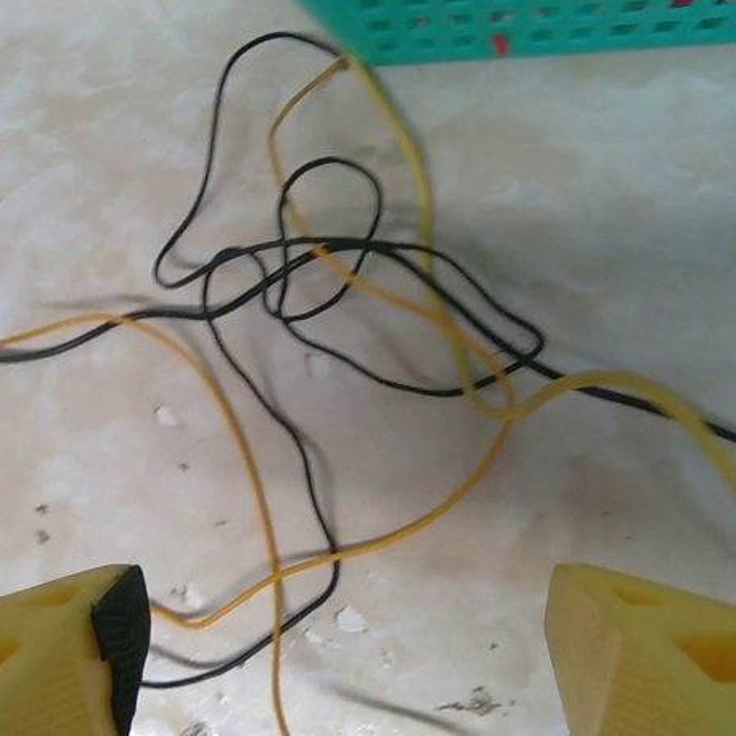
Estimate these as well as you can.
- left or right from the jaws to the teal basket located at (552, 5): Right
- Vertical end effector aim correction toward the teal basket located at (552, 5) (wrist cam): Up
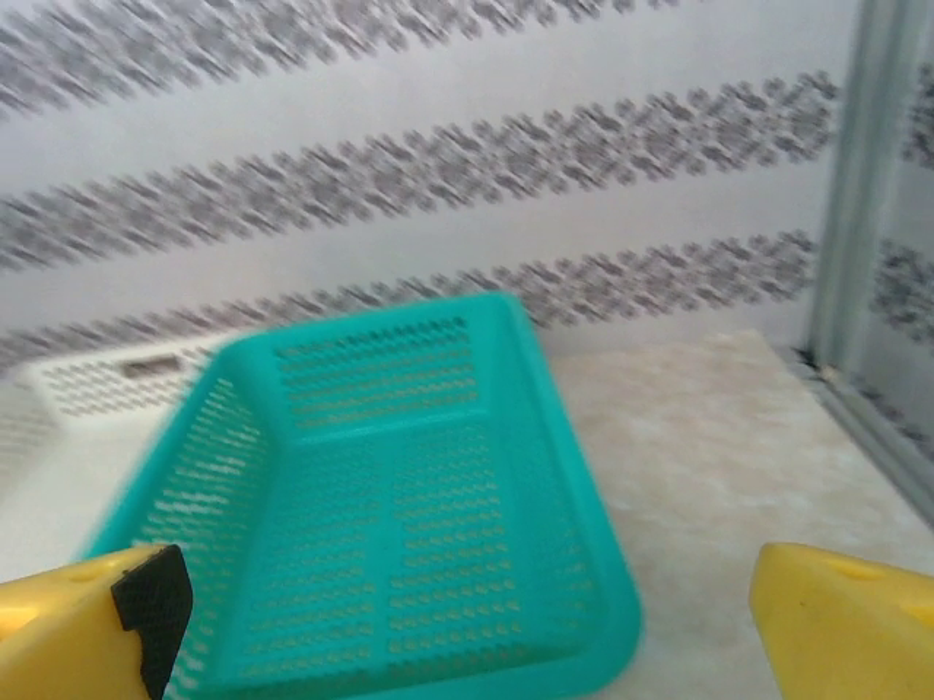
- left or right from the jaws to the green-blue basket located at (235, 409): Left
